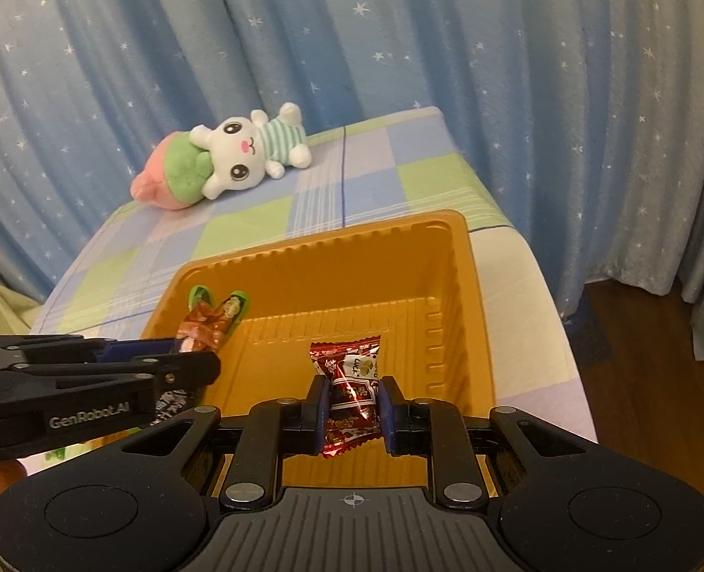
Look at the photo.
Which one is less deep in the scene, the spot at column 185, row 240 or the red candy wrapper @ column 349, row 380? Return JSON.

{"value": "red candy wrapper @ column 349, row 380"}

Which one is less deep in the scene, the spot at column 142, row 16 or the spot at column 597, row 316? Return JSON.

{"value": "spot at column 142, row 16"}

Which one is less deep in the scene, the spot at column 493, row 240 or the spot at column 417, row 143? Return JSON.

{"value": "spot at column 493, row 240"}

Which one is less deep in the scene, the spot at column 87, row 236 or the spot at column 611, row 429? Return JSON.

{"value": "spot at column 611, row 429"}

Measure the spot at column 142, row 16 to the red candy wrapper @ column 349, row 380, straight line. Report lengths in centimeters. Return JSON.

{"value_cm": 90.5}

